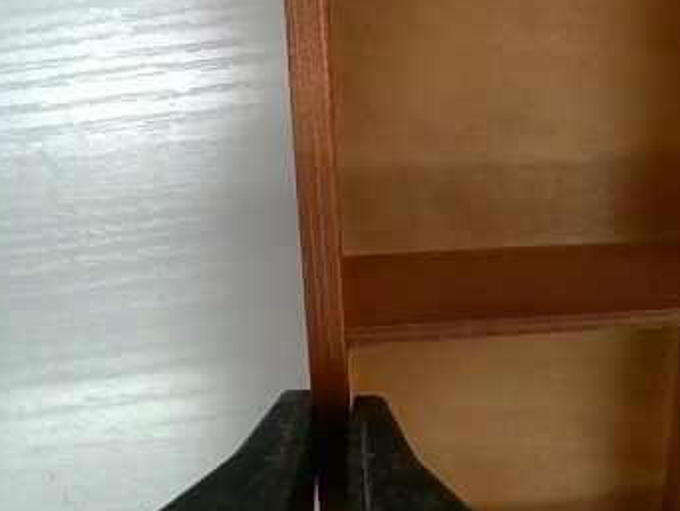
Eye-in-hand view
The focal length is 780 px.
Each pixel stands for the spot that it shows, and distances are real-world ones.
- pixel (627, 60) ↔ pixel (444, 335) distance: 8 cm
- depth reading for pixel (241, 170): 17 cm
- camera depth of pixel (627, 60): 17 cm
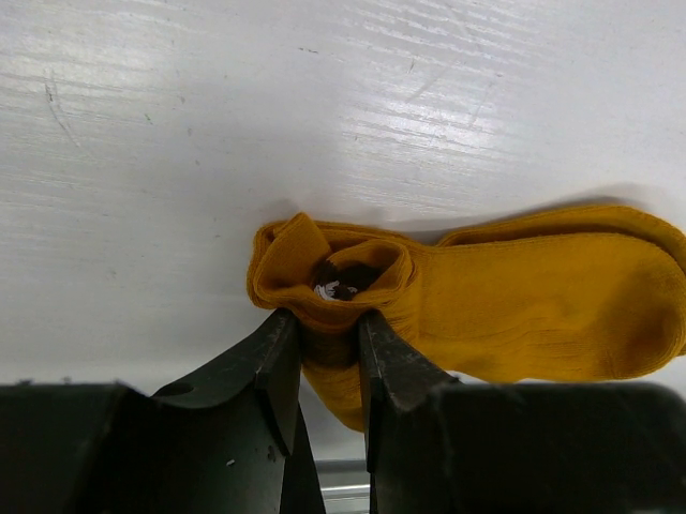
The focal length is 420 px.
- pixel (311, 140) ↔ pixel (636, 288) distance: 14 cm
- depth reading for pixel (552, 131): 13 cm
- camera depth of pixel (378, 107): 12 cm
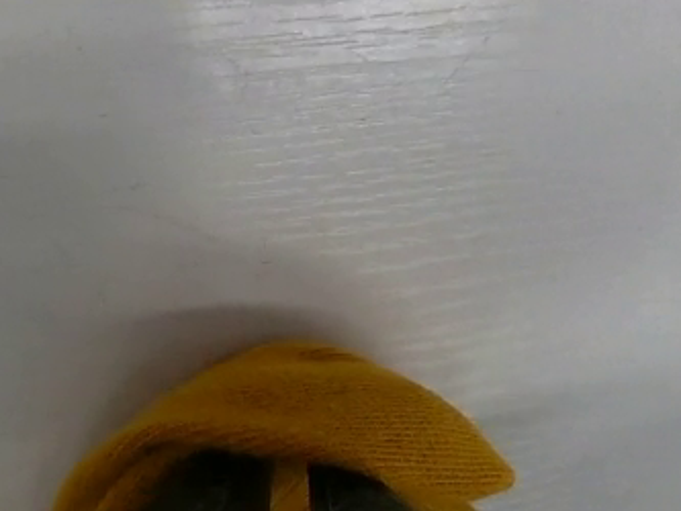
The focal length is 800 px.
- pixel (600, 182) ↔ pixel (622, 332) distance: 4 cm
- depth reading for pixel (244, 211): 12 cm
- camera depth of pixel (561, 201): 14 cm
